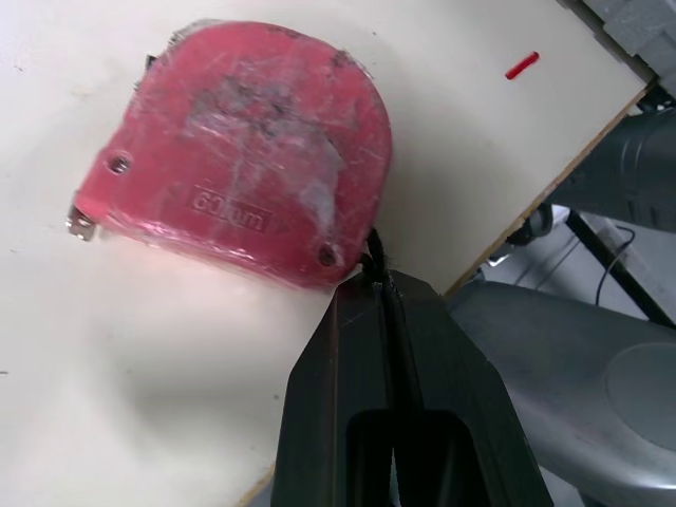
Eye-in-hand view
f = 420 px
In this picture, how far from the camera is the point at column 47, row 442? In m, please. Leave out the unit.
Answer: 0.09
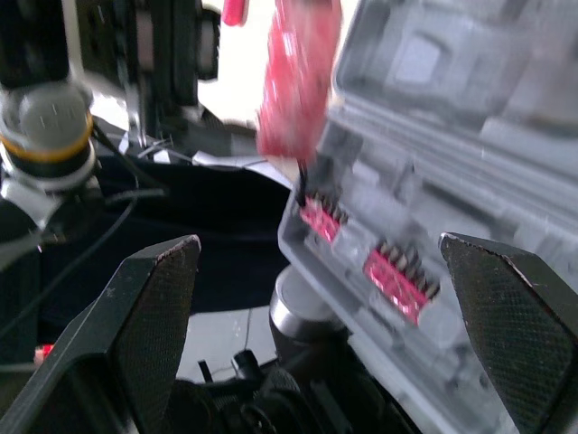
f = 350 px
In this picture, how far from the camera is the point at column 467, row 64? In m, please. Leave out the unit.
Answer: 0.18
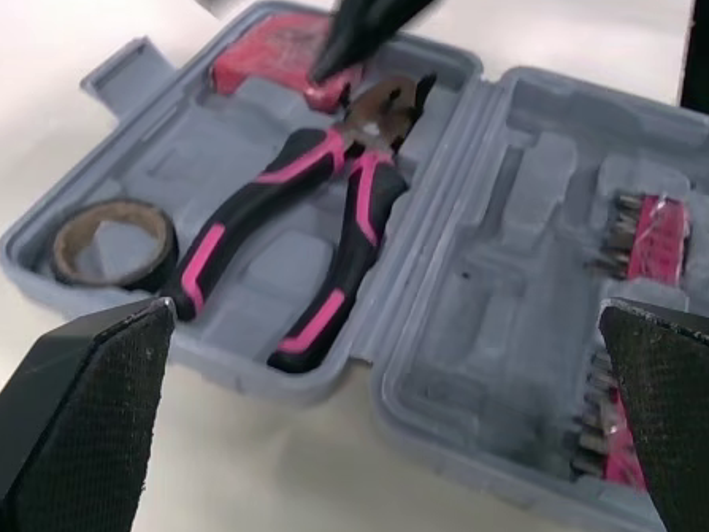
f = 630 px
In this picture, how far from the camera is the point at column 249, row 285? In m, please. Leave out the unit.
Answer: 0.22
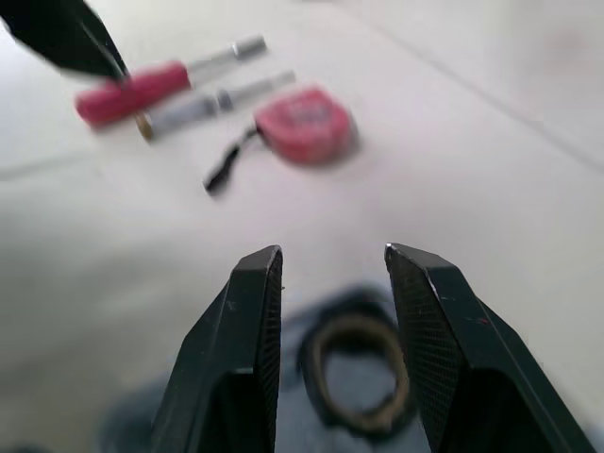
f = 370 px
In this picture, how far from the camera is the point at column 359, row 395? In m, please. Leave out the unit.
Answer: 0.13
